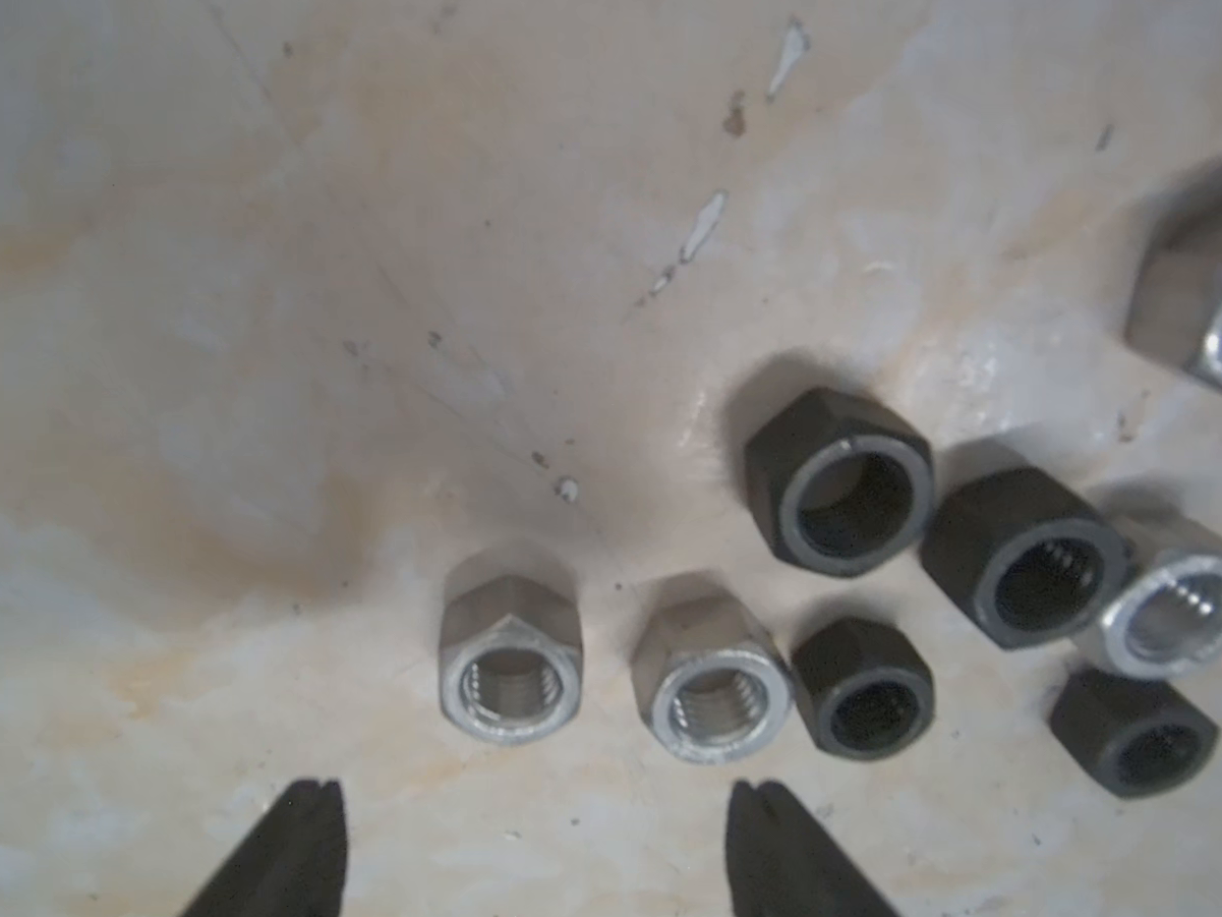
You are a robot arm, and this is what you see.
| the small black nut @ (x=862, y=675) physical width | 2.2 cm. |
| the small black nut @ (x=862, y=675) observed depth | 11.4 cm. |
